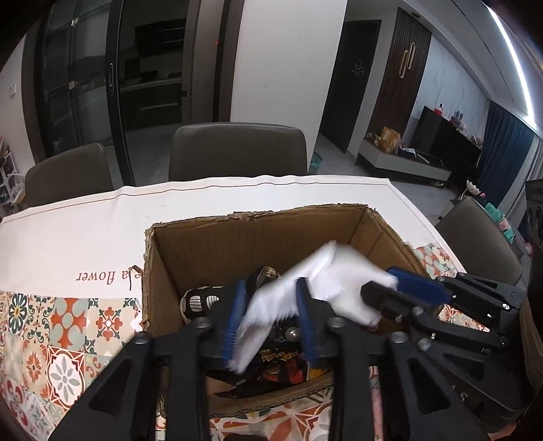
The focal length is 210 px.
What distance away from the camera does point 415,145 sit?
2300 mm

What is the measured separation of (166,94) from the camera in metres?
2.258

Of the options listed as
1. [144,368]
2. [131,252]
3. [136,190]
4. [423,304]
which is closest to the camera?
[144,368]

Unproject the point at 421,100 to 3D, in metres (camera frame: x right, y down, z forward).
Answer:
(2.077, -1.780, 1.851)

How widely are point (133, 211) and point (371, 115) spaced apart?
2.627 m

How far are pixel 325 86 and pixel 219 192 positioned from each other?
43.85 inches

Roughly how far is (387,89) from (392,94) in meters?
0.109

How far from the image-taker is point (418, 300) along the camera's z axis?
9.7cm

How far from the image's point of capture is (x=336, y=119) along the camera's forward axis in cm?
274.9

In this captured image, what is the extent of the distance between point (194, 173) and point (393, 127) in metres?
2.720

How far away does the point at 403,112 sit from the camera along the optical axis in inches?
77.77

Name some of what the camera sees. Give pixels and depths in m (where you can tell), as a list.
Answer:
- open cardboard box (237, 237): 0.195 m
- thin white cloth (264, 315)

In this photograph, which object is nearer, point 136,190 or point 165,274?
point 165,274

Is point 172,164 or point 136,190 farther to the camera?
point 172,164

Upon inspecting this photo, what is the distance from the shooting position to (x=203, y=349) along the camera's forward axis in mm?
69

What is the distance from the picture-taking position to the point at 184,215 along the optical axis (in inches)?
15.30

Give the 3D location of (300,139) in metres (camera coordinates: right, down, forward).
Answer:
(0.087, -0.256, 0.540)

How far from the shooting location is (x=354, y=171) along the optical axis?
2.332m
